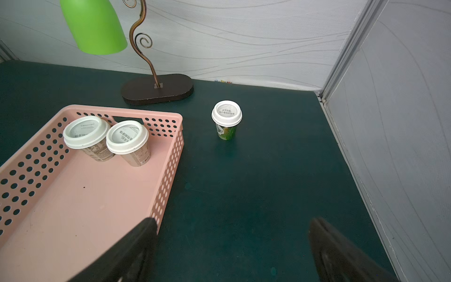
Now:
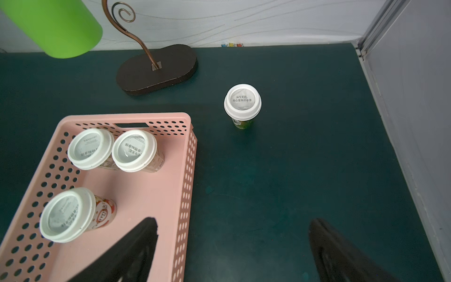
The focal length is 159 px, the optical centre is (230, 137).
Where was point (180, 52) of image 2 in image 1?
[180, 79]
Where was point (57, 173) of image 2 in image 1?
[43, 150]
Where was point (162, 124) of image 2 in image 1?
[156, 122]
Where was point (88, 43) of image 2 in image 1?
[114, 48]
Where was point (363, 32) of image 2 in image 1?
[322, 86]
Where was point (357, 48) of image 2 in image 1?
[318, 96]
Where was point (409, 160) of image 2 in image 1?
[362, 179]
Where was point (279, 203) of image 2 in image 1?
[252, 202]
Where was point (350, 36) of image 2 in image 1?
[313, 87]
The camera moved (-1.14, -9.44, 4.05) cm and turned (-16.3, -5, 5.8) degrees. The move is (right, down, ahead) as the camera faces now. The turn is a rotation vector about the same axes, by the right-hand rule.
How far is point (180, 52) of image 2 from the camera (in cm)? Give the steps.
In image 1: (180, 79)
Lens distortion: small, but non-square pixels can throw off triangulation
Depth ≈ 45.1 cm
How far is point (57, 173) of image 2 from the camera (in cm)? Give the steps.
In image 1: (43, 150)
Lens distortion: small
Corrected for the turn = (43, 150) rotated by (16.3, 5, -5.8) degrees = (73, 122)
Shift in y = 122 - 173 = -51 px
Pixels from centre = 122 - 137 = -15 px
Depth = (focal length * move down - pixels from centre * move ahead) / shift = (159 * (-9.44) - (-15) * 4.05) / (-51) = (-1500.96 - (-60.75)) / (-51) = -1440.21 / (-51) = 28.2 cm
